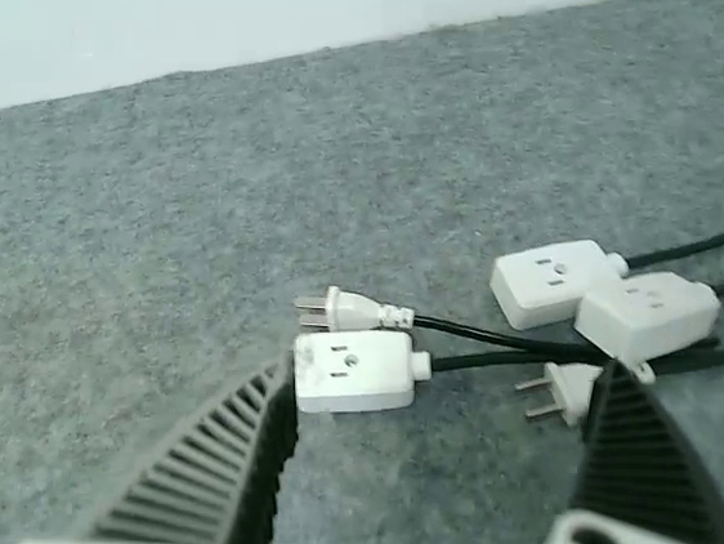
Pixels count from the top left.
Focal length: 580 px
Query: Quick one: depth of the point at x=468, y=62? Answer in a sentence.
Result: Looking through the camera, the point at x=468, y=62 is about 370 mm away.
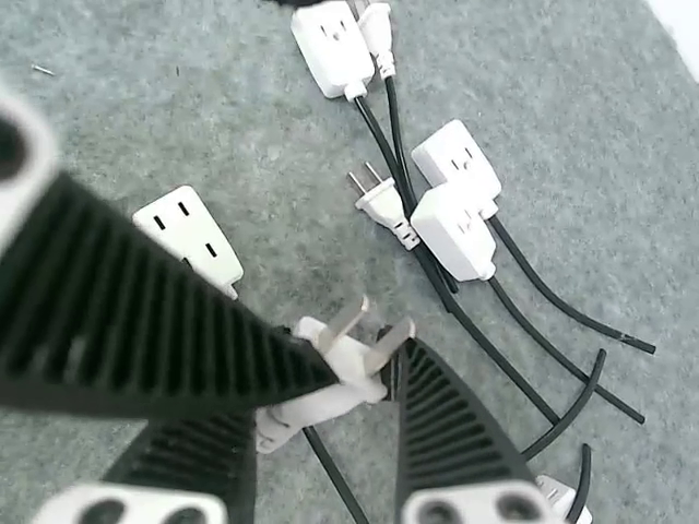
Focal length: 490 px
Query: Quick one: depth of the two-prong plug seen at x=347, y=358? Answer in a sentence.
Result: Looking through the camera, the two-prong plug seen at x=347, y=358 is about 113 mm away.
